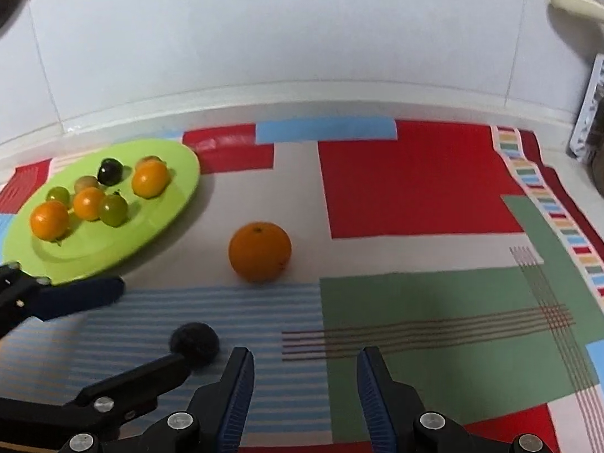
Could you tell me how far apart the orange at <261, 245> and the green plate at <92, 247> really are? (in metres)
0.16m
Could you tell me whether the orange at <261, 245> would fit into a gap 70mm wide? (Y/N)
Y
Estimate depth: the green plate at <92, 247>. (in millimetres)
250mm
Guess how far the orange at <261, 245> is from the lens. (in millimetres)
210mm
